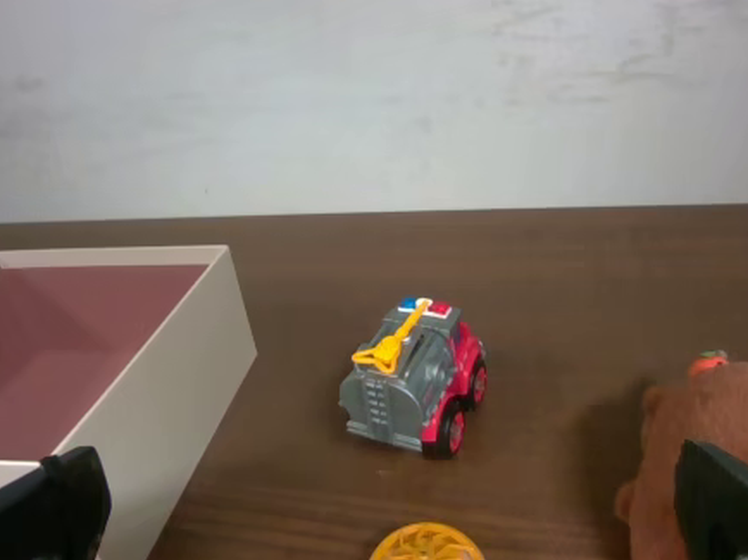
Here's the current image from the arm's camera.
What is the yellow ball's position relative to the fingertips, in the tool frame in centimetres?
To get to the yellow ball: 2.3 centimeters to the right, 13.9 centimeters down and 9.5 centimeters forward.

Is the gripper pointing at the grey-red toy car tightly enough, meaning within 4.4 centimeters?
no

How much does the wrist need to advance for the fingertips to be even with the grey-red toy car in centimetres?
About 17.1 centimeters, forward only.

